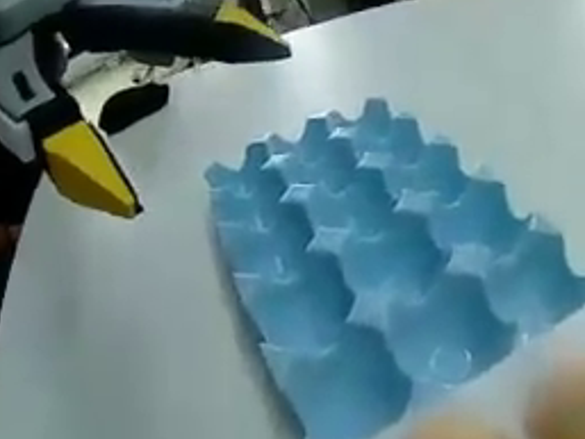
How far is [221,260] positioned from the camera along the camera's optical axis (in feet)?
1.025

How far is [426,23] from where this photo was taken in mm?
566

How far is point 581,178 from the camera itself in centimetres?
26.8

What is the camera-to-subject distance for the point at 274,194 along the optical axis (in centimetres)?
30.0

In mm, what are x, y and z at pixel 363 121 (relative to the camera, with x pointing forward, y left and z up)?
(356, -51, 74)

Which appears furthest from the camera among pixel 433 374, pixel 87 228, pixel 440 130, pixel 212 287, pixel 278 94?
pixel 278 94

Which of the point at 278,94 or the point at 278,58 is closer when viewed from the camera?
the point at 278,58

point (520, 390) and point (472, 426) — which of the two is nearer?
point (472, 426)

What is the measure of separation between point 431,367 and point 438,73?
34.3 centimetres

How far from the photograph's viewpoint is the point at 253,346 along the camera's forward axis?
250 millimetres

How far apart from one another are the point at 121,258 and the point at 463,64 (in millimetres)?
362

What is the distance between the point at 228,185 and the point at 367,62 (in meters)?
0.261

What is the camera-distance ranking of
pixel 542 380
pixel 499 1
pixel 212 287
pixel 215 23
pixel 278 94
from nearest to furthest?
pixel 542 380
pixel 215 23
pixel 212 287
pixel 278 94
pixel 499 1

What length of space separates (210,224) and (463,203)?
0.185 metres

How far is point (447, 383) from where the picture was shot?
16.3cm

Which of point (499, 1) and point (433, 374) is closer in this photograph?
point (433, 374)

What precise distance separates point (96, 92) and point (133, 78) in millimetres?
368

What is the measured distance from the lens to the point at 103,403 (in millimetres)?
252

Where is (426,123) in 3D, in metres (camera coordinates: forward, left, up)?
(0.369, -0.105, 0.078)

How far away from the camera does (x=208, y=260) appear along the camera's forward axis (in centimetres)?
31.7

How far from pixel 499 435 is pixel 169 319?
0.729 feet

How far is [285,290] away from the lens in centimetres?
23.2

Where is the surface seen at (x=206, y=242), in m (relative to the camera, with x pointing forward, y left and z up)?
(0.334, 0.062, -0.015)
